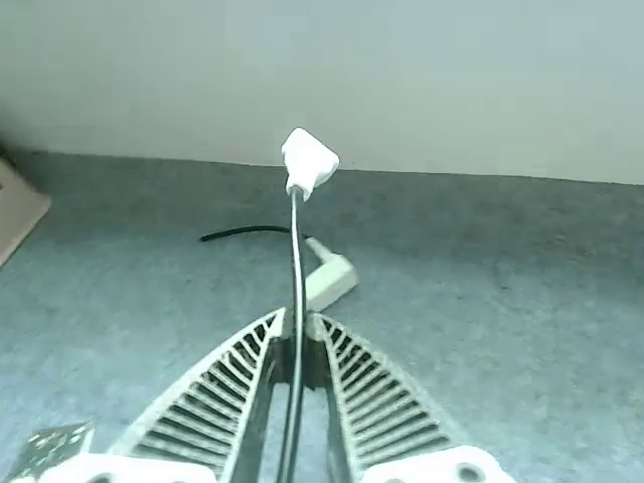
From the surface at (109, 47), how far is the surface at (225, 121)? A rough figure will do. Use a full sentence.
The real-world distance between the surface at (109, 47) and the surface at (225, 121) is approximately 12 centimeters.
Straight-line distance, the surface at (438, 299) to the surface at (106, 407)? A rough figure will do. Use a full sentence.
The distance separating the surface at (438, 299) and the surface at (106, 407) is roughly 30 centimeters.
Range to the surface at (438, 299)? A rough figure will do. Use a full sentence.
The distance from the camera to the surface at (438, 299) is 38 centimeters.
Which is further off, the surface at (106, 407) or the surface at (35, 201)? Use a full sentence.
Checking the surface at (106, 407) against the surface at (35, 201), the farther from the camera turns out to be the surface at (35, 201).
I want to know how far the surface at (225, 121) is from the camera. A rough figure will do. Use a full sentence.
Along the camera's viewing axis, the surface at (225, 121) is 46 centimeters out.
